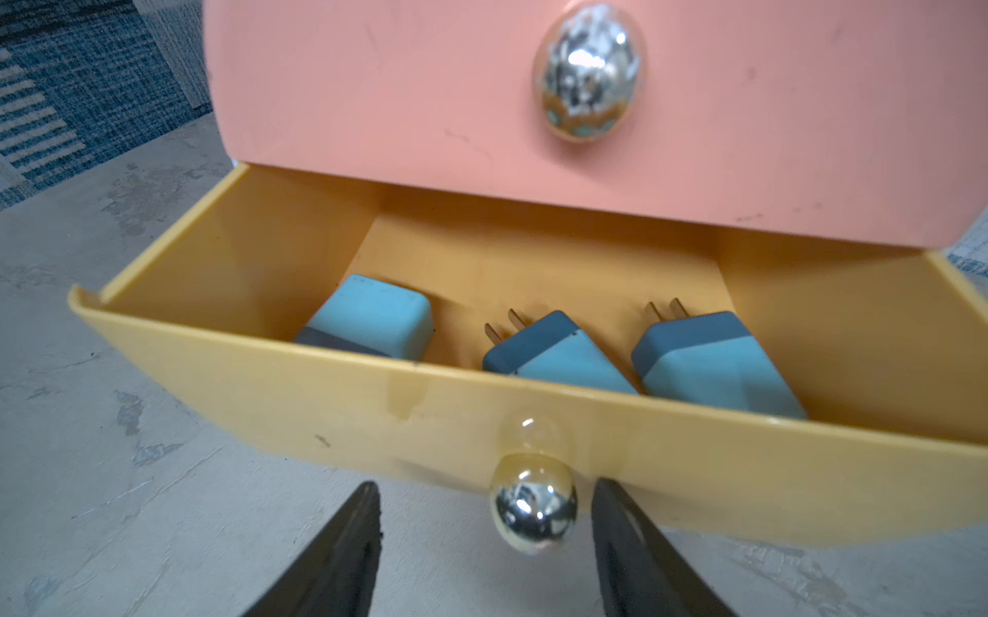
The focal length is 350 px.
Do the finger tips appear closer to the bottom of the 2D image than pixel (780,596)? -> No.
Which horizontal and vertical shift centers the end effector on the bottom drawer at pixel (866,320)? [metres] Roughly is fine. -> Go 0.11m right and 0.04m up.
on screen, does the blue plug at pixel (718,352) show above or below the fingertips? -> The blue plug at pixel (718,352) appears above the fingertips in the picture.
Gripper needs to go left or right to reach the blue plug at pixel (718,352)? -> For the blue plug at pixel (718,352), it's right.
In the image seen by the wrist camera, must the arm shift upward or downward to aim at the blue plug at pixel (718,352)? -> Up, in its own frame.
